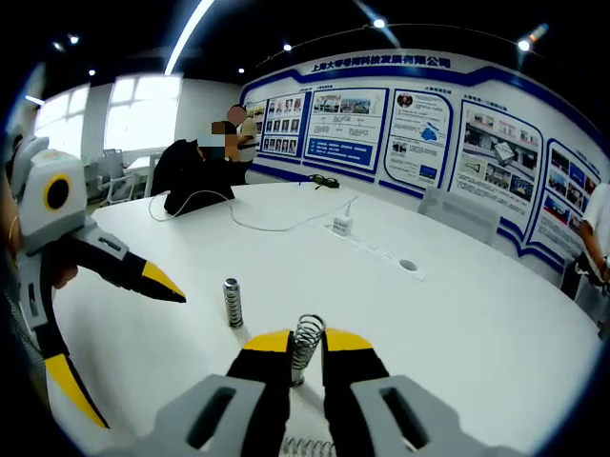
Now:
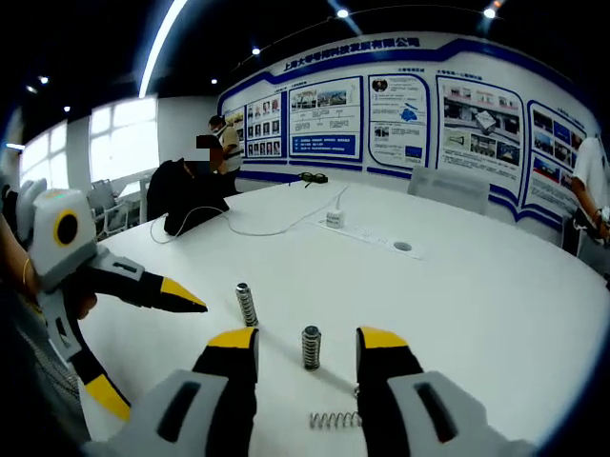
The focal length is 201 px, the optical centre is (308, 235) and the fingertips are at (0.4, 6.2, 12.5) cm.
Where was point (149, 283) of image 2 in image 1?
[131, 264]
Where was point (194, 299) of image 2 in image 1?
[175, 288]
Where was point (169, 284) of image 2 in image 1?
[151, 268]
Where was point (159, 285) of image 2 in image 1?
[141, 268]
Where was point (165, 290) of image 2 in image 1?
[146, 274]
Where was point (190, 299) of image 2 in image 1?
[170, 287]
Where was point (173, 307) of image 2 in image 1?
[152, 292]
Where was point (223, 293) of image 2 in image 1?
[210, 286]
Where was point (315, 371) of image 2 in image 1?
[298, 388]
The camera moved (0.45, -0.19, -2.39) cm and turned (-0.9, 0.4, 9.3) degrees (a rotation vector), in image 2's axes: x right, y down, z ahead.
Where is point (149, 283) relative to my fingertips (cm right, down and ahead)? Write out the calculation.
In image 1: (131, 264)
Lens distortion: too large to triangulate
Depth: about 13.1 cm
Right of the camera: about -14.0 cm
Down from the camera: about 4.2 cm
Offset = (right, down, depth) - fingertips = (-14.0, 4.2, 13.1) - (0.4, 6.2, 12.5) = (-14.4, -2.0, 0.6) cm
Would closing now pinch that exact spot? no
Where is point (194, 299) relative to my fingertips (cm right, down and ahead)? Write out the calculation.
In image 1: (175, 288)
Lens distortion: too large to triangulate
Depth: about 15.4 cm
Right of the camera: about -10.3 cm
Down from the camera: about 5.8 cm
Offset = (right, down, depth) - fingertips = (-10.3, 5.8, 15.4) - (0.4, 6.2, 12.5) = (-10.7, -0.4, 2.9) cm
Would closing now pinch that exact spot? no
